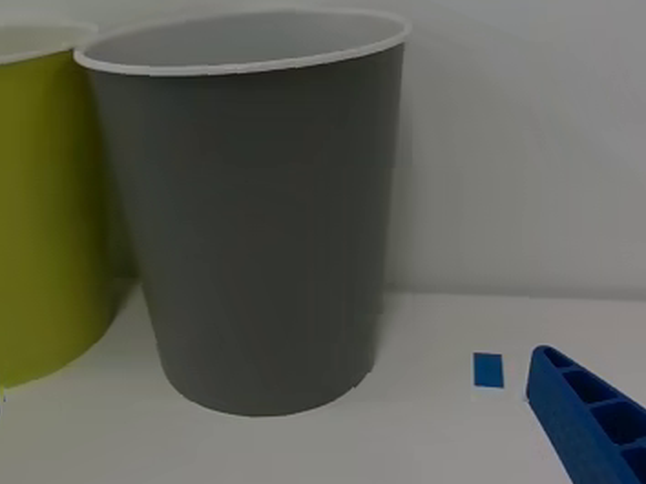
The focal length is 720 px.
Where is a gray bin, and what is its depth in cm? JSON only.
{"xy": [256, 190], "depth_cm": 38.5}
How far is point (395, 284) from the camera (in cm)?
60.7
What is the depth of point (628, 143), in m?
0.525
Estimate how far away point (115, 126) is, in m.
0.397
